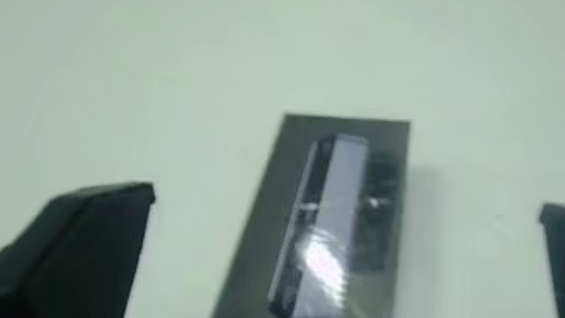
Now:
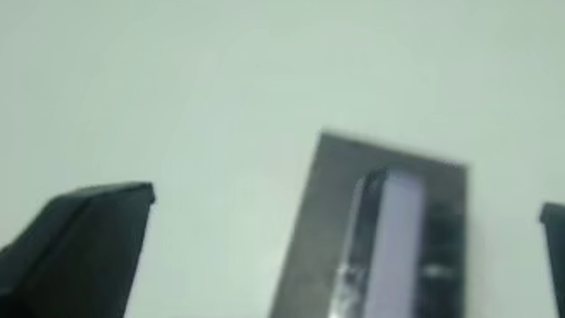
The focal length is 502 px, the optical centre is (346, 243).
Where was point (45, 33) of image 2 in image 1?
[36, 94]
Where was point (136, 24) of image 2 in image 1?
[106, 74]
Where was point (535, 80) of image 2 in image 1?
[450, 47]
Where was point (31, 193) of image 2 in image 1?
[28, 208]
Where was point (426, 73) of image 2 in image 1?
[348, 62]
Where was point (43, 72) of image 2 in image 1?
[35, 123]
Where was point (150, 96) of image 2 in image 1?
[117, 124]
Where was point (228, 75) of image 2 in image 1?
[179, 96]
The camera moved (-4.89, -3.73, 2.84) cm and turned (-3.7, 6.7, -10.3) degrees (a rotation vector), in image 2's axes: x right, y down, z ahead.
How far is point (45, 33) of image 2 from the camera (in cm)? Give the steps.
Same point in image 1: (36, 94)
Lens distortion: small
Without the rotation = (36, 94) rotated by (3.7, -6.7, 10.3) degrees = (-22, -21)
Shift in x = -22 − 45 = -67 px
Pixels from centre = -22 − 346 = -368 px
Depth = (focal length × move right − pixels from centre × move ahead) ÷ shift = (502 × (-4.89) − (-368) × 2.84) ÷ (-67) = (-2454.78 − (-1045.12)) ÷ (-67) = -1409.66 ÷ (-67) = 21.0 cm
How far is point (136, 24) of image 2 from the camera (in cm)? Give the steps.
Same point in image 1: (106, 74)
Lens distortion: small
Without the rotation = (106, 74) rotated by (3.7, -6.7, 10.3) degrees = (63, -25)
Shift in x = 63 − 136 = -73 px
Pixels from centre = 63 − 346 = -283 px
Depth = (focal length × move right − pixels from centre × move ahead) ÷ shift = (502 × (-4.89) − (-283) × 2.84) ÷ (-73) = (-2454.78 − (-803.72)) ÷ (-73) = -1651.06 ÷ (-73) = 22.6 cm
